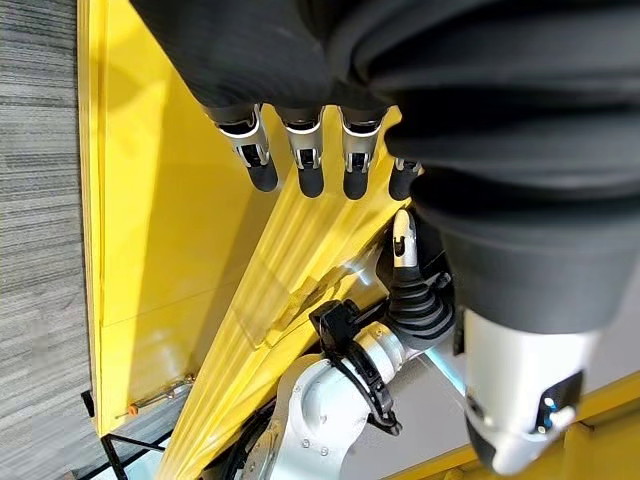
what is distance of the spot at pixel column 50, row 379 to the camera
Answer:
107.3cm from the camera.
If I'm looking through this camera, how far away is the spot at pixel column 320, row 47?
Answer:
About 6.3cm from the camera.
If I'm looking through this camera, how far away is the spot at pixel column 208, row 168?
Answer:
Roughly 60.3cm.
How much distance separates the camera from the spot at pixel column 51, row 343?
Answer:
95.6cm from the camera.
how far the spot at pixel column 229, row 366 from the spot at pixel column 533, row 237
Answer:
Straight line: 30.5cm.
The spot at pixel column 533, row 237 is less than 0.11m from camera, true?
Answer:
yes
